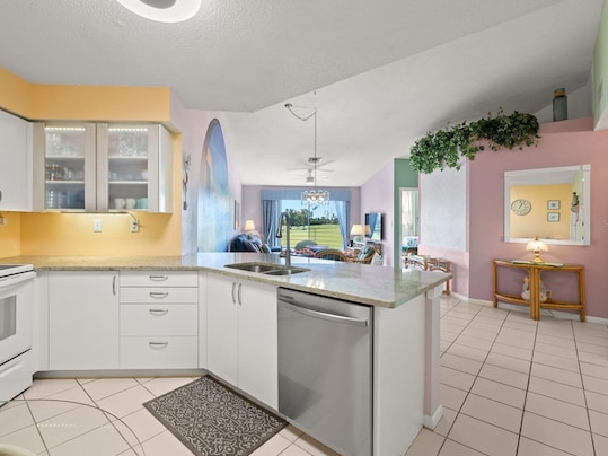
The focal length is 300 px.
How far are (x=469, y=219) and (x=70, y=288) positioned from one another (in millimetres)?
4966

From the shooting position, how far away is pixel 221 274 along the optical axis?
2.03 meters

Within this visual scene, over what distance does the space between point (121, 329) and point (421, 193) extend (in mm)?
5494

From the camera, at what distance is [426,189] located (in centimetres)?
585

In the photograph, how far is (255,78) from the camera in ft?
7.59

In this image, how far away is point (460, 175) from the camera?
497 centimetres

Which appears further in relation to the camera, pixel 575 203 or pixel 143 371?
pixel 575 203

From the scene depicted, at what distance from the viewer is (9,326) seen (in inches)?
70.1

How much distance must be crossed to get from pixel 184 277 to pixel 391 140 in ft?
16.5

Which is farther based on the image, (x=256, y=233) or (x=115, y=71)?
(x=256, y=233)

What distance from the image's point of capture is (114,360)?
6.91 ft

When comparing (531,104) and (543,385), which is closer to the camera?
(543,385)

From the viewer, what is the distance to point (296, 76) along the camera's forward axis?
7.53 feet

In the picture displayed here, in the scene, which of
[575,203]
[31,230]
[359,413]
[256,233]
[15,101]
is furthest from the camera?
[256,233]

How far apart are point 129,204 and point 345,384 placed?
214 cm

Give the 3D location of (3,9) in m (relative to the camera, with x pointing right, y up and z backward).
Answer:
(-1.60, 1.16, -1.48)

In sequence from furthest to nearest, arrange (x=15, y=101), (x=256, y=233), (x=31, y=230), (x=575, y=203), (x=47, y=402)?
(x=256, y=233)
(x=575, y=203)
(x=31, y=230)
(x=15, y=101)
(x=47, y=402)

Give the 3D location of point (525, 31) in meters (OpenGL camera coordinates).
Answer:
(2.22, 2.00, -3.21)

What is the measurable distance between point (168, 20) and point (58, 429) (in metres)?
1.90

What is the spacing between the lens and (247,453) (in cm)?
152

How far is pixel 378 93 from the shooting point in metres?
4.12

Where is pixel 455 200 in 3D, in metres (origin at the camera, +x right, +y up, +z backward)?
(2.43, 0.45, -5.11)

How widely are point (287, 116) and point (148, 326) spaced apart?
3715 millimetres
